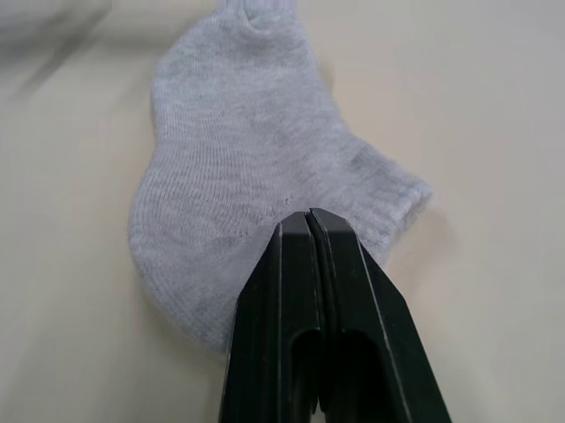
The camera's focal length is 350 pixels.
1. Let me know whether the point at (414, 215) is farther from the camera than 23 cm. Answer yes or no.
No.
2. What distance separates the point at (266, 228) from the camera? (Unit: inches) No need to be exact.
Approximately 4 in.
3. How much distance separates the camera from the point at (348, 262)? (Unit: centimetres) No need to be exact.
Approximately 7 cm.
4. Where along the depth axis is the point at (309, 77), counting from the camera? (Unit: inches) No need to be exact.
Approximately 6 in.
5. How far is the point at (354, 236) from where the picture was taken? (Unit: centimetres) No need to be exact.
Approximately 7 cm.
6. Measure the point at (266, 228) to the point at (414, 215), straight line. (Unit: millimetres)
Approximately 45 mm.
